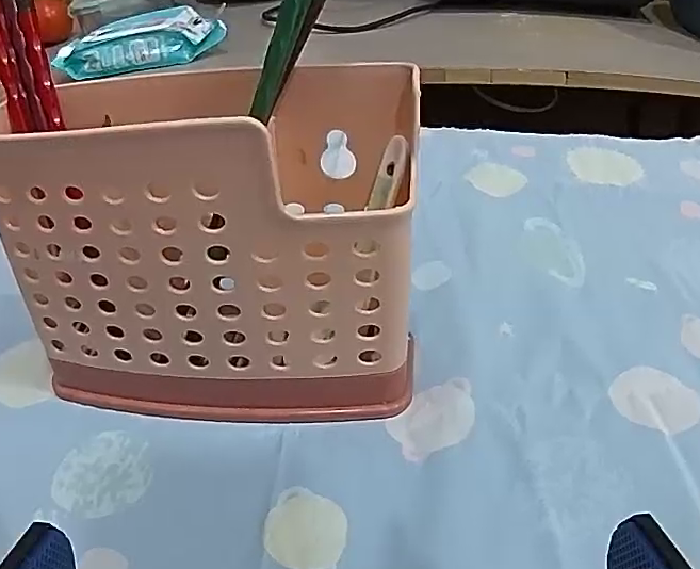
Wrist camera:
(1) Depth check: is the spot at pixel x=605, y=23 in front of the spot at pixel x=281, y=176 from the camera's point of view? Write 1 for yes and 0 for no.
Solution: 0
(2) Can you tell me which is farther away, the spot at pixel x=117, y=69 or the spot at pixel x=424, y=340? Tell me briefly.
Solution: The spot at pixel x=117, y=69 is deeper.
(3) How far does the camera sit from the spot at pixel x=30, y=54? Tell me briefly.
Solution: It's roughly 27.3 cm from the lens.
(4) Depth to the spot at pixel x=413, y=489, please. Tell me briefly.
Solution: That's 26.5 cm.
(5) Is the spot at pixel x=183, y=446 at less than 63 cm from the camera? Write 1 for yes and 0 for no.
Solution: 1
